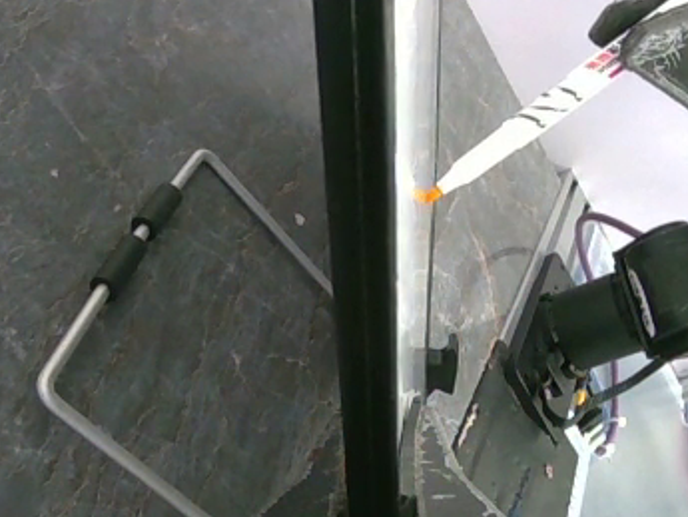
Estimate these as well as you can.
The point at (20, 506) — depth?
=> Close to 8.6 in.
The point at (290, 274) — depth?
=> Close to 14.4 in.
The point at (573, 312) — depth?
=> Close to 22.1 in.
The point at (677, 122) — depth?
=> Close to 31.0 in.
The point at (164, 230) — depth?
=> Close to 12.2 in.
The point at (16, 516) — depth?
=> Close to 8.6 in.
